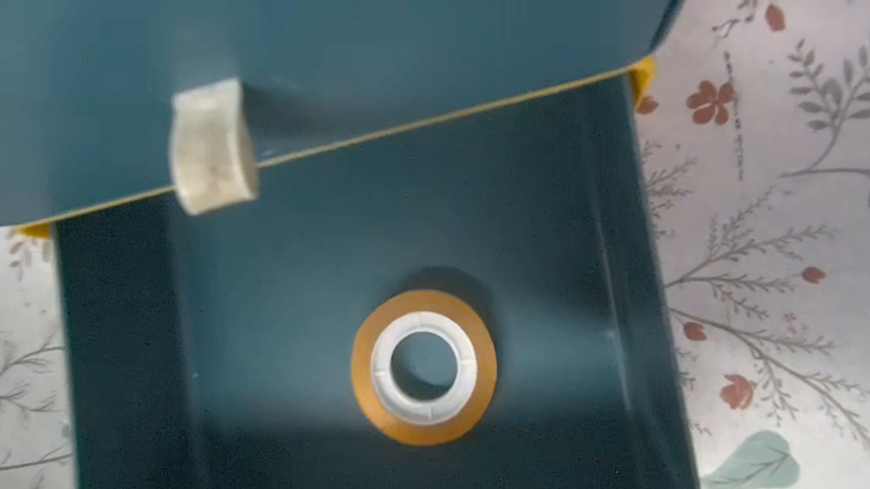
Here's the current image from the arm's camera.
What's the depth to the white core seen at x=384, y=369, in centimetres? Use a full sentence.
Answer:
The range from the camera to the white core seen at x=384, y=369 is 21 centimetres.
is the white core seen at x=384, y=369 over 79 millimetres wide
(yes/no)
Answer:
No
